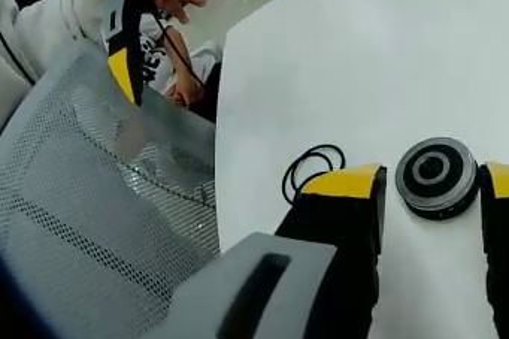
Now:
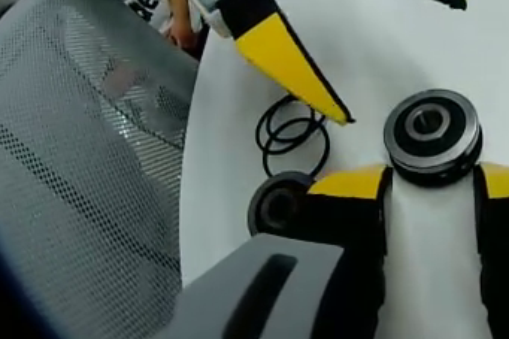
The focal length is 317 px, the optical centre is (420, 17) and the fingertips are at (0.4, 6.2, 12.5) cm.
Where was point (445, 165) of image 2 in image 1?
[448, 202]
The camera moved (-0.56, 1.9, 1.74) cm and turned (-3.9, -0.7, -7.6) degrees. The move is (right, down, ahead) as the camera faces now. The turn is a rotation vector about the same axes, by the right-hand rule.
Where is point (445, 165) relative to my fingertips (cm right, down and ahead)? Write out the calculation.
Same point in image 1: (448, 202)
Lens distortion: noticeable, but triangulation still works here
Without the rotation = (448, 202) rotated by (3.9, 0.7, 7.6) degrees = (428, 177)
Shift in x = 428 - 445 = -17 px
Pixels from centre = 428 - 420 = 8 px
Depth = (focal length × move right - pixels from centre × move ahead) / shift = (317 × (-0.56) - 8 × 1.74) / (-17) = (-177.52 - 13.92) / (-17) = -191.44 / (-17) = 11.3 cm
Right of the camera ≈ 1.0 cm
Down from the camera ≈ 5.8 cm
Offset = (right, down, depth) - fingertips = (1.0, 5.8, 11.3) - (0.4, 6.2, 12.5) = (0.6, -0.4, -1.2) cm
Between the fingers? yes
